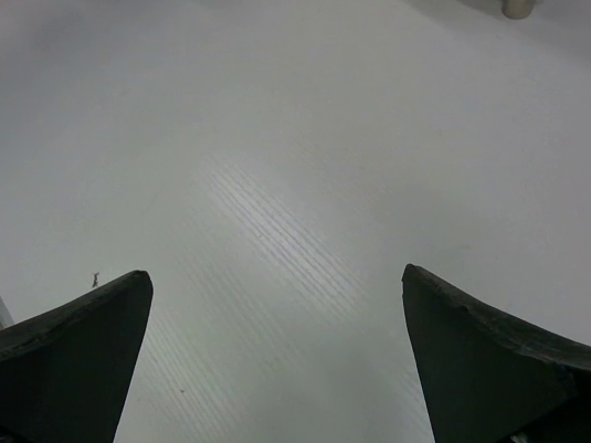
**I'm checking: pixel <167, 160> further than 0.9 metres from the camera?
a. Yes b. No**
b. No

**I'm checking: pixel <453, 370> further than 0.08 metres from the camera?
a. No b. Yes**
b. Yes

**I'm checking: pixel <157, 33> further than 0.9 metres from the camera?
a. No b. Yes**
a. No

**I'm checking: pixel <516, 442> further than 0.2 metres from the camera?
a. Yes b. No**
b. No

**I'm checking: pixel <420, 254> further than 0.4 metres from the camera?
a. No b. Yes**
a. No

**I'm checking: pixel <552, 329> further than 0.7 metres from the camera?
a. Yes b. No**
b. No

